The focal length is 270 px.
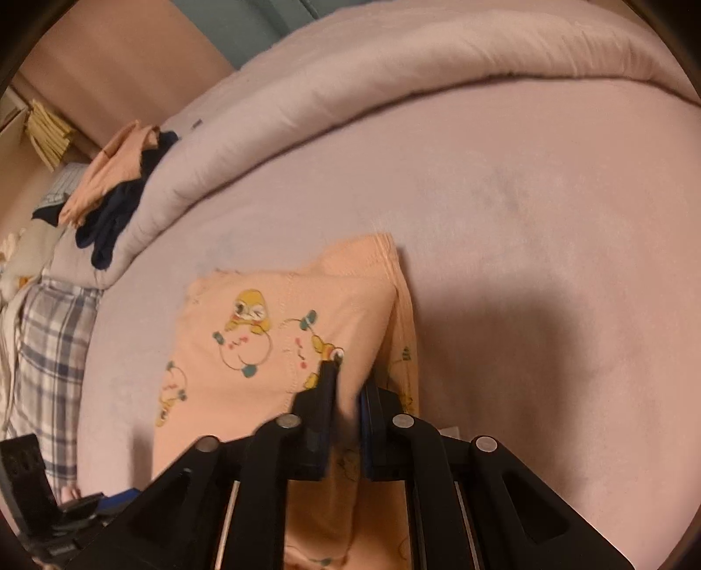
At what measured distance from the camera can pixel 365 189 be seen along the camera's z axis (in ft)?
0.556

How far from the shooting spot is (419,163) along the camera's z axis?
6.19 inches

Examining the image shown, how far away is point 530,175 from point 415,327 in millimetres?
111

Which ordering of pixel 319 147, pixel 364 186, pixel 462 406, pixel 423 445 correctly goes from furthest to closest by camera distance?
pixel 319 147 → pixel 364 186 → pixel 462 406 → pixel 423 445

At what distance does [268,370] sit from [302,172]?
6.92 inches

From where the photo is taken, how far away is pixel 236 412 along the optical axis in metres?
0.114

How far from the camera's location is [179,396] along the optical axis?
0.428 feet

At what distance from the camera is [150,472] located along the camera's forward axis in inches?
6.29

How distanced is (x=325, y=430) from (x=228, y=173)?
0.300 meters

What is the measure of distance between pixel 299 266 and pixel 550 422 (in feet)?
0.520

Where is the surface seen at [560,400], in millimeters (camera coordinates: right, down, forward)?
(80, 38, 75)

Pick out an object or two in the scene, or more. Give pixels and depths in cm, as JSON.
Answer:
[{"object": "peach garment", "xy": [272, 333], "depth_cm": 12.3}, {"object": "rolled pink duvet", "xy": [394, 79], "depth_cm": 16.7}]

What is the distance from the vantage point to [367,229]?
154 millimetres

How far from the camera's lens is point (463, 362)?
10.1 cm

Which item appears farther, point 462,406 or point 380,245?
point 380,245

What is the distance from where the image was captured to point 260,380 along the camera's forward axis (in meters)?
0.119

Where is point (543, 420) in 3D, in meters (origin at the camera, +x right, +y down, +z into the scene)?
(0.073, 0.045, 0.075)

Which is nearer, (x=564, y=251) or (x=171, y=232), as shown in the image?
(x=564, y=251)
